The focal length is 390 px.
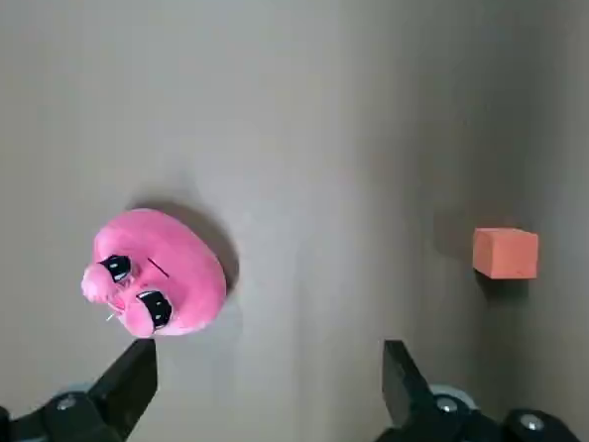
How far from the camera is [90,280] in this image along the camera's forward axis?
42.1 centimetres

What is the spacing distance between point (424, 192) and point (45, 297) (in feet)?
2.069

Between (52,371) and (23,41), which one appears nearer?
(23,41)

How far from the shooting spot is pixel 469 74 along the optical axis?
1.794 ft

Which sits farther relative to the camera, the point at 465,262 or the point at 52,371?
the point at 52,371

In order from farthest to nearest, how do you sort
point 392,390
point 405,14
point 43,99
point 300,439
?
point 300,439
point 43,99
point 405,14
point 392,390

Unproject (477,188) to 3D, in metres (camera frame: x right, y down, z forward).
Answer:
(0.271, -0.048, 0.570)

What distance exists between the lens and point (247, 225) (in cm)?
59.3

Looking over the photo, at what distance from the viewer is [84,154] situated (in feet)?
1.932

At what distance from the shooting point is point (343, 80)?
1.823 ft

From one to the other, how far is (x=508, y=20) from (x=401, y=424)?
621 millimetres

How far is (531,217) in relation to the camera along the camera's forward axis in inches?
22.54

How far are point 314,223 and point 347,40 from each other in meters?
0.269

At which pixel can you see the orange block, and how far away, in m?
[506, 254], 0.521 m

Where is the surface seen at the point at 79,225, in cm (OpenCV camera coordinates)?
(-34.1, 0.7, 60.6)

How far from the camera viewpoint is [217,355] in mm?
626

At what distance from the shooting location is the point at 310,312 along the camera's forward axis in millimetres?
609

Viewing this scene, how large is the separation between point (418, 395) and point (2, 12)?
2.447ft
